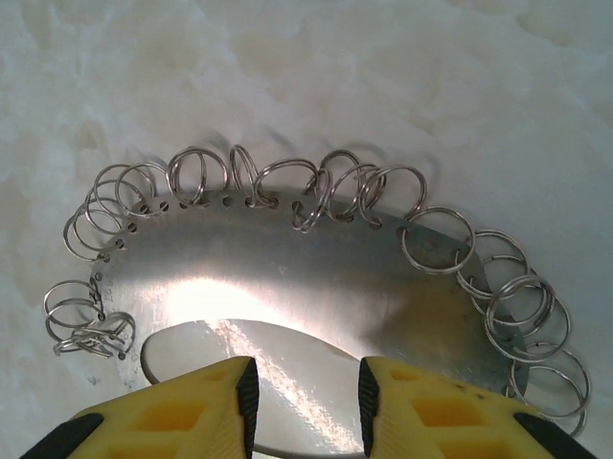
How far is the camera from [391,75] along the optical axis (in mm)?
133

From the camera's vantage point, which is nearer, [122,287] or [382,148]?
[382,148]

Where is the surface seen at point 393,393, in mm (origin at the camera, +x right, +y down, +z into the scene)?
(16, 30, 70)

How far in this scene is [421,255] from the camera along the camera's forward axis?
0.425 feet

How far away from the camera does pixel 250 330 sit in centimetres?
14.9

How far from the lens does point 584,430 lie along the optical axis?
0.12 m

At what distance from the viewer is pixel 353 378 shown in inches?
5.43

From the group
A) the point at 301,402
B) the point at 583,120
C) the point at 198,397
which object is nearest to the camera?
the point at 198,397

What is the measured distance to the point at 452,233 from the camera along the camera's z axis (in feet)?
0.42

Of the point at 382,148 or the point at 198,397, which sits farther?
the point at 382,148

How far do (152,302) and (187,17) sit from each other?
0.12m

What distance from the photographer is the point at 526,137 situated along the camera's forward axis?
12.1cm

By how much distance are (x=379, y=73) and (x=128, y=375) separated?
6.38 inches

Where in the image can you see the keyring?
[288,277]

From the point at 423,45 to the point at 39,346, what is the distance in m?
0.21

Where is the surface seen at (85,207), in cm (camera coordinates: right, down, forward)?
(-9.2, -1.1, 15.5)

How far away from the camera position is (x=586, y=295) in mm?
117

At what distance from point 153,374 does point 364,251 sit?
0.11 metres
